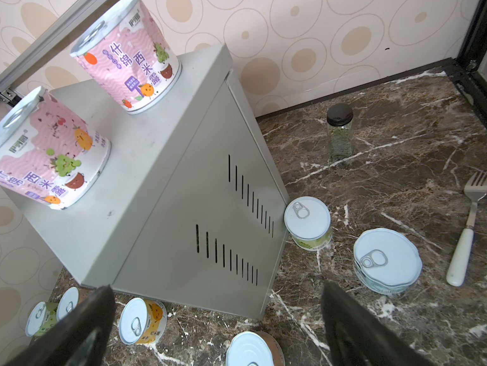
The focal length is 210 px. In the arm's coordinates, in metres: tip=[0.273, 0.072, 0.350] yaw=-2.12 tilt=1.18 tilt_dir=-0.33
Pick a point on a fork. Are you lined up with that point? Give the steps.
Fork: pixel (468, 229)
Where the gripper would land if it went straight down: (316, 333)
Error right in the image ≈ 0.241 m
Error up in the image ≈ 0.108 m
Image right, in the arm's axes = (cos(yaw), sin(yaw)) = (cos(-2.12), sin(-2.12)) = (-0.522, -0.853)
Image up, in the arm's axes = (-sin(yaw), cos(yaw)) = (0.853, -0.522)
Move = error right × image right + error up × image up = 0.241 × (-0.522, -0.853) + 0.108 × (0.853, -0.522) = (-0.034, -0.262) m
Goal = tip + move = (0.273, 0.072) + (-0.034, -0.262) = (0.239, -0.190) m
Distance to move = √((-0.034)² + (-0.262)²) = 0.264 m
Lined up (within 0.02 m)? 0.264 ≥ 0.02, so no
